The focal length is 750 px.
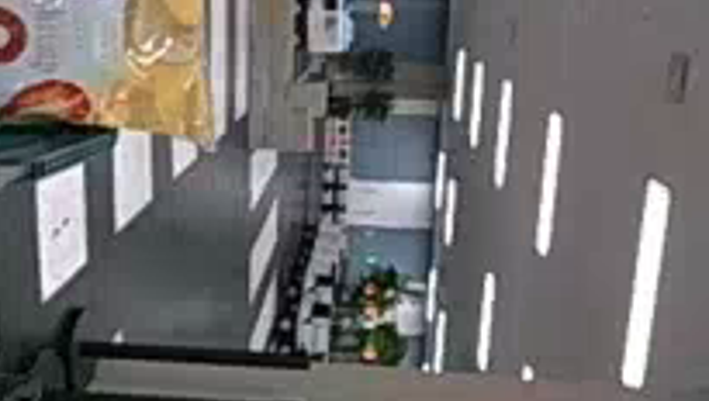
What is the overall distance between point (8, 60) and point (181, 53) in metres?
0.09

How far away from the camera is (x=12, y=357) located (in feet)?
7.60

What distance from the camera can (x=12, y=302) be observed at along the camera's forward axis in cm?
228.7

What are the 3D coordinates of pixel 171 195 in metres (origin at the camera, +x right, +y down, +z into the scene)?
(-1.019, -0.032, 4.119)

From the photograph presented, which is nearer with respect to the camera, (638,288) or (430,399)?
(430,399)

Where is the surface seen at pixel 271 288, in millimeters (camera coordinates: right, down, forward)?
(-985, 1025, 8842)

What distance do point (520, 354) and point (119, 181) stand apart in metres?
5.17

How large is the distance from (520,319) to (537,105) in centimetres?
209.2

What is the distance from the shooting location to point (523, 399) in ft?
10.03

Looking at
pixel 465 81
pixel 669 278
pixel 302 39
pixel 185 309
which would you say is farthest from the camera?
pixel 465 81

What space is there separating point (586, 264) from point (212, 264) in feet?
8.76

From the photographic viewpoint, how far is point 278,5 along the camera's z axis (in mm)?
6988

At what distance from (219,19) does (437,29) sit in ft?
23.00

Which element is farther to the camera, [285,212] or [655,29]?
[285,212]

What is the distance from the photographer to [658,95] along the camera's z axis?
4.28m

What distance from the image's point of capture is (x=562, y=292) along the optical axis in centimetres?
607.3

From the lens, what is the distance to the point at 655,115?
430.6cm

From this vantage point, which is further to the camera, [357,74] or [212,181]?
[357,74]

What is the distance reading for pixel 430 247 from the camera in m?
12.12

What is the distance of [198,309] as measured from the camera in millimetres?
4991

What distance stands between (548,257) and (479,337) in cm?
318.3

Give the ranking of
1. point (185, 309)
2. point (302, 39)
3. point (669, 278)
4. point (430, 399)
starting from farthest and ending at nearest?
point (302, 39) → point (185, 309) → point (669, 278) → point (430, 399)

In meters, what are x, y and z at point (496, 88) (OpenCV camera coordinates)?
(1.723, -1.389, 9.231)
